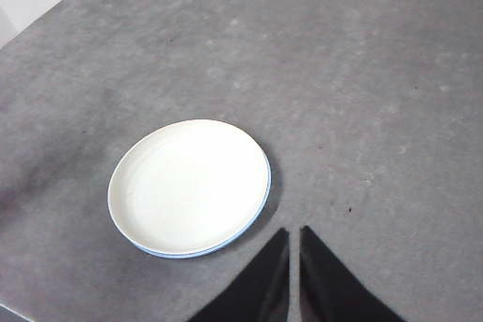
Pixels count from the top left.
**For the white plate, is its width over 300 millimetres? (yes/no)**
no

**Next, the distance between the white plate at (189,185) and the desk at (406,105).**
about 332 millimetres

